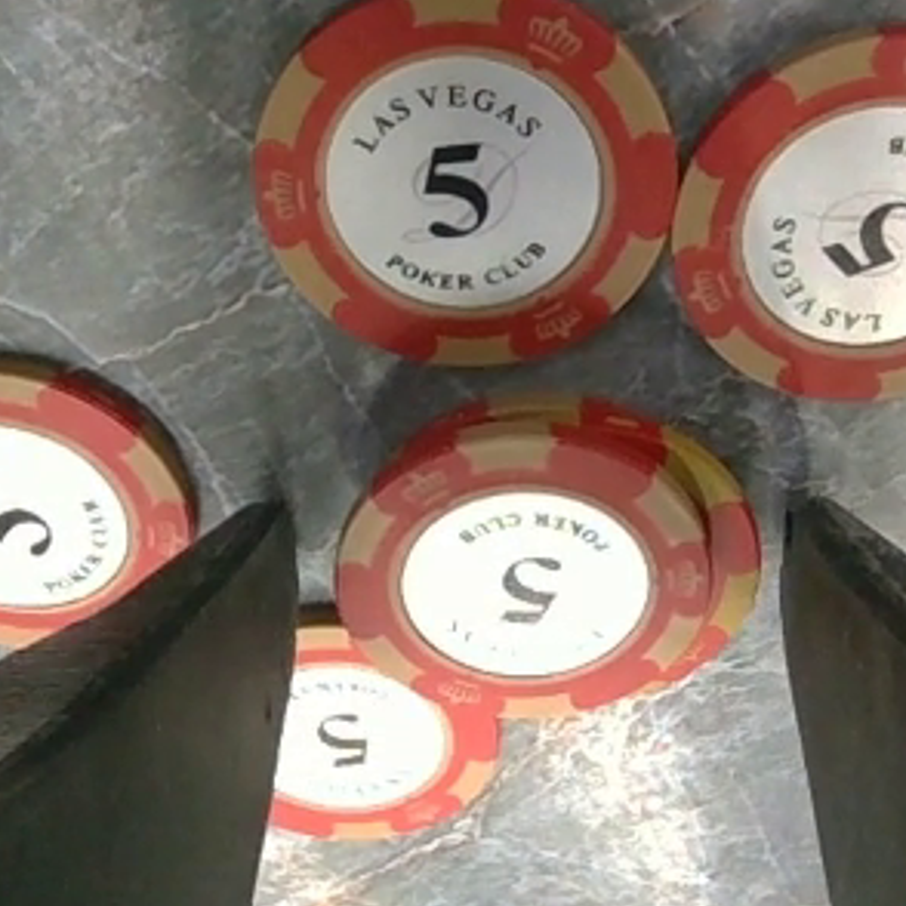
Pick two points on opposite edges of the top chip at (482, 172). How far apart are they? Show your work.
True size ≈ 3.9 cm
Endpoints: (254, 172), (673, 172)
Apparent size = 673 − 254 = 419 px
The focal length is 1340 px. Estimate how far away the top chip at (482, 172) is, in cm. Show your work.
Depth = focal length × true size / apparent size = 1340 × 3.9 / 419 = 12.5 cm
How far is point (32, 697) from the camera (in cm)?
8.9
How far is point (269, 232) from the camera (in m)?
0.128
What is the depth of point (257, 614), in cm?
12.8
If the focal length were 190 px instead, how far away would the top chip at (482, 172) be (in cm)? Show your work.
Depth = focal length × true size / apparent size = 190 × 3.9 / 419 = 1.8 cm
